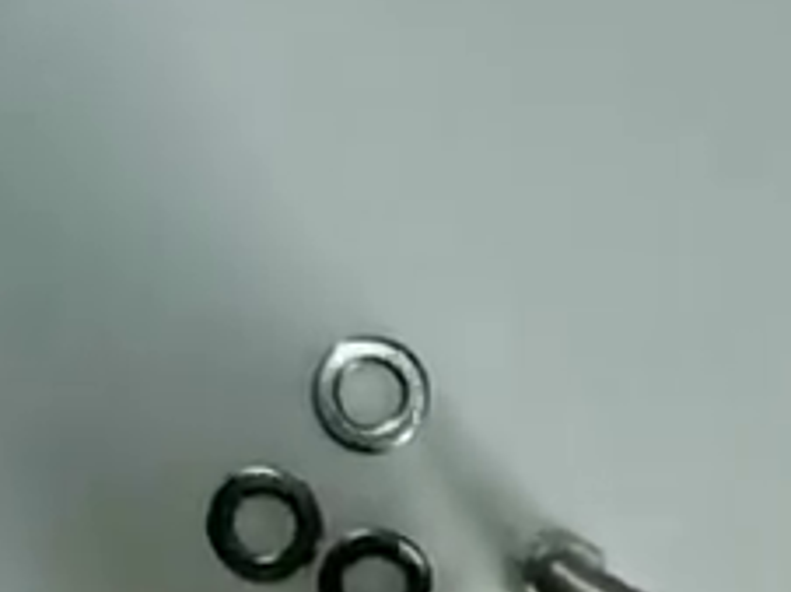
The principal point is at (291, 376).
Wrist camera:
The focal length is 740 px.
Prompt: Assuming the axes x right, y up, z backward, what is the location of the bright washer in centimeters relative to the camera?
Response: (0.6, -0.5, -12.5)

